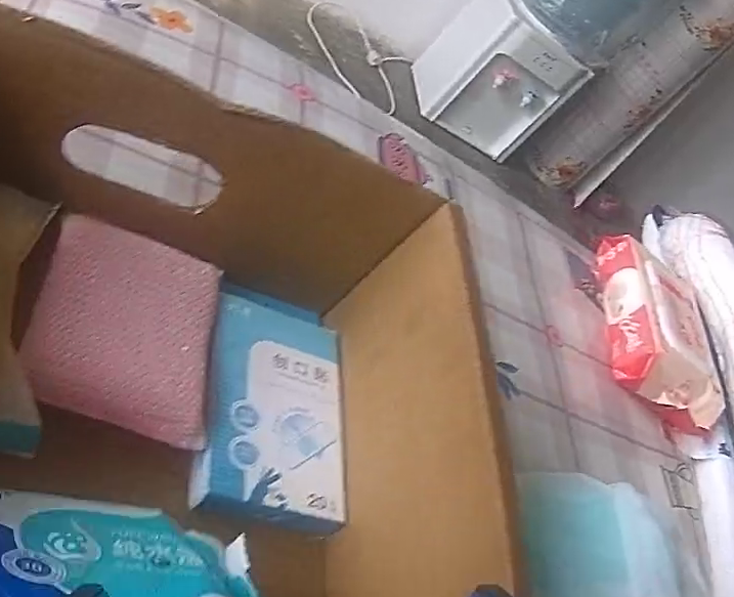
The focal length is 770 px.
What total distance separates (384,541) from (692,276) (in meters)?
0.570

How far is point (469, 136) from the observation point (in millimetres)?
1942

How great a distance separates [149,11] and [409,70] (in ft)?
4.956

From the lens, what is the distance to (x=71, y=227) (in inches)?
13.27

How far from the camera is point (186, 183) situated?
0.383 metres

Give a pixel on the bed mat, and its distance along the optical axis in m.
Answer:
(541,296), 0.641 m

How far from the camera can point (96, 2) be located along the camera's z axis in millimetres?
528

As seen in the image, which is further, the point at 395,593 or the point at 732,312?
the point at 732,312

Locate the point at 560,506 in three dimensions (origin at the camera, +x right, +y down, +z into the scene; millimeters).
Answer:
(99, 102, 368)

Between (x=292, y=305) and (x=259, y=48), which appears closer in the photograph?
(x=292, y=305)

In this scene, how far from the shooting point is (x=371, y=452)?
354 millimetres

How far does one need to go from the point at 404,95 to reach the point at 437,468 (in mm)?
1693

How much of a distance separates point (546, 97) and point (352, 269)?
1.580 meters

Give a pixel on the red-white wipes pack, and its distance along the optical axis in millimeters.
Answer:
(643, 327), 630 millimeters

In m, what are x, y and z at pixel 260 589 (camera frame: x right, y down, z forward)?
(-0.047, 0.129, 0.321)

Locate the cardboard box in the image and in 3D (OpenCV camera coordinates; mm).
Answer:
(407,378), at (19, 37, 352)

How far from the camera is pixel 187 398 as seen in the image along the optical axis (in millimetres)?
320

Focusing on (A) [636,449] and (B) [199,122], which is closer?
(B) [199,122]

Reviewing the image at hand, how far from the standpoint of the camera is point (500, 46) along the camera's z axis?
1.741 m

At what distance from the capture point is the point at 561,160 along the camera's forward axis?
80.65 inches
